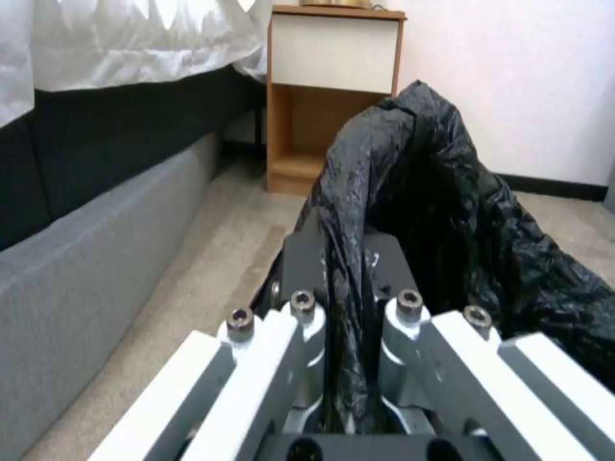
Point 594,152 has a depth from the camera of 45 in.
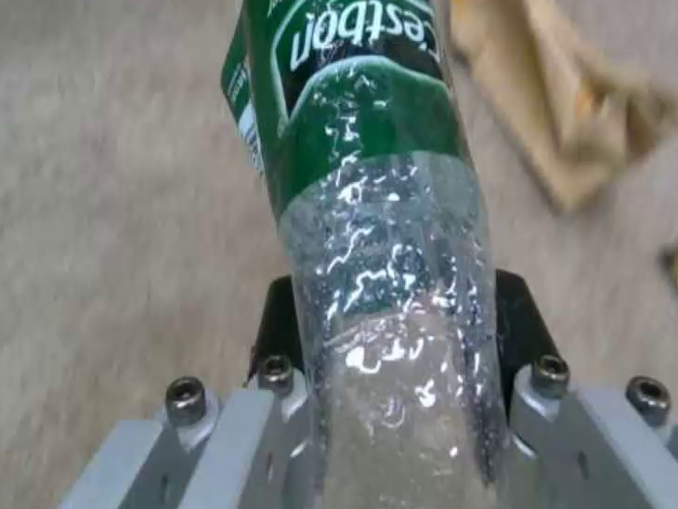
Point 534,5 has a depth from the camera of 12 in.
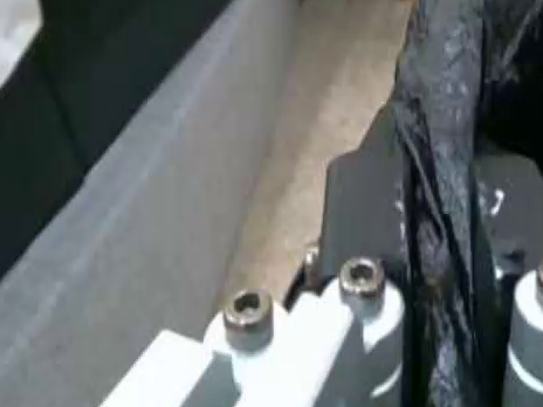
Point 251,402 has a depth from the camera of 3 in.
